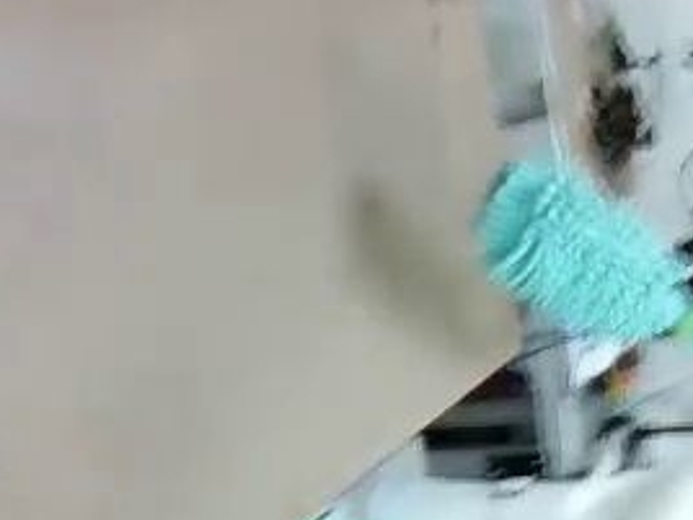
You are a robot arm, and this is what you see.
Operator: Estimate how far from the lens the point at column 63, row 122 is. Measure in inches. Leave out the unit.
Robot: 17.4
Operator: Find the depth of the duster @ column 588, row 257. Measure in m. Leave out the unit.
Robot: 0.731
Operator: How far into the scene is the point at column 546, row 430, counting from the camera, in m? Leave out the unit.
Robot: 1.982
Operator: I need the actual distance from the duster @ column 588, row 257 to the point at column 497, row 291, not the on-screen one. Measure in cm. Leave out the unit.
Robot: 34.4
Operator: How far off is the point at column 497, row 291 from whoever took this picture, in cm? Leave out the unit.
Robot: 107.2
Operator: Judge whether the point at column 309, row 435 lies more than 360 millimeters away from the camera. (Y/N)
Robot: Y
